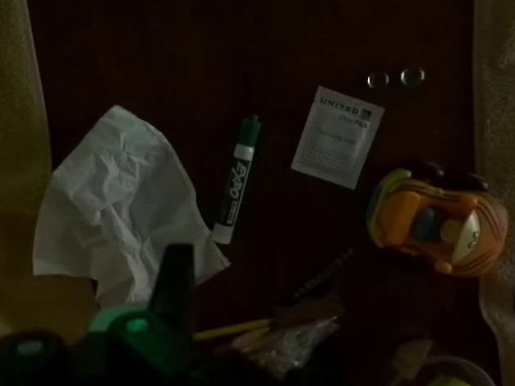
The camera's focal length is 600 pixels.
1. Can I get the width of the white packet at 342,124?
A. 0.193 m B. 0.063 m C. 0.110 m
B.
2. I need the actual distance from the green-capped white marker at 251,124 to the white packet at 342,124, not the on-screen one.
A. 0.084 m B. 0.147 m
A.
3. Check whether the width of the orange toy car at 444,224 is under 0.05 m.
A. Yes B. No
B.
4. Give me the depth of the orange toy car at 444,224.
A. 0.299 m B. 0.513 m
B.
